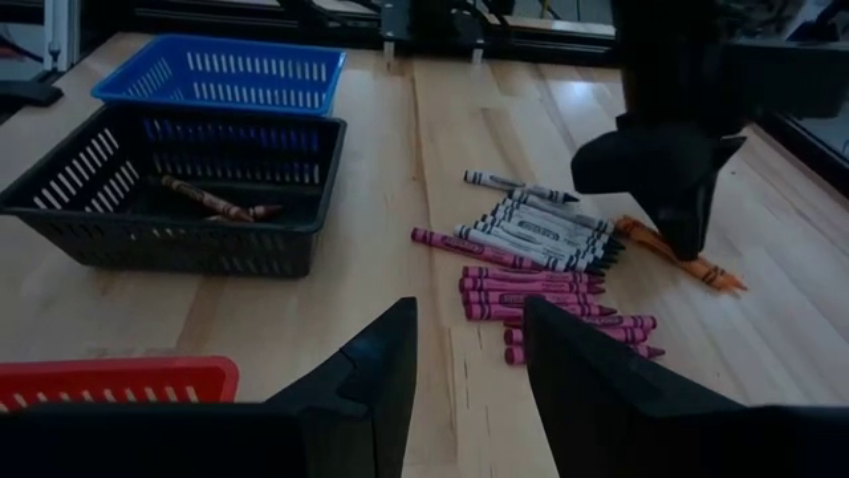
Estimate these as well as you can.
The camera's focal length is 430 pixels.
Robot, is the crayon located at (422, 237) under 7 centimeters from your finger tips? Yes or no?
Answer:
no
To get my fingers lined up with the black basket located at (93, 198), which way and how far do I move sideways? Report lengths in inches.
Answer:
left by 8.3 inches
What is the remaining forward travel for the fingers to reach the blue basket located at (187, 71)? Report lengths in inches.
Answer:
11.6 inches
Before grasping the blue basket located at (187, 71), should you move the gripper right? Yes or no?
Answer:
no
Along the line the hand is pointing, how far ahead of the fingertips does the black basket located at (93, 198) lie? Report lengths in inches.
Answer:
5.9 inches
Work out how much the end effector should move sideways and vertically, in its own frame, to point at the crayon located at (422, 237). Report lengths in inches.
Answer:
left by 0.6 inches, then down by 1.7 inches
